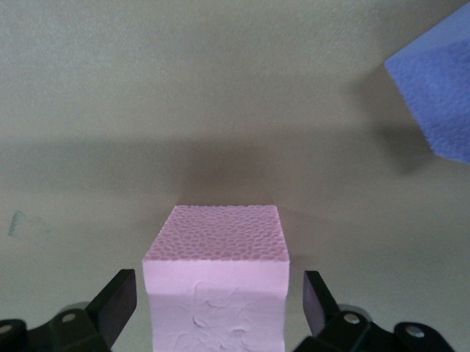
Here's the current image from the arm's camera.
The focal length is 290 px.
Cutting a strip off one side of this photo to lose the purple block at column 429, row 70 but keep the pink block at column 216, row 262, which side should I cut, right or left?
right
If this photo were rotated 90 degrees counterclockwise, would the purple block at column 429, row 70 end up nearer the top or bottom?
top
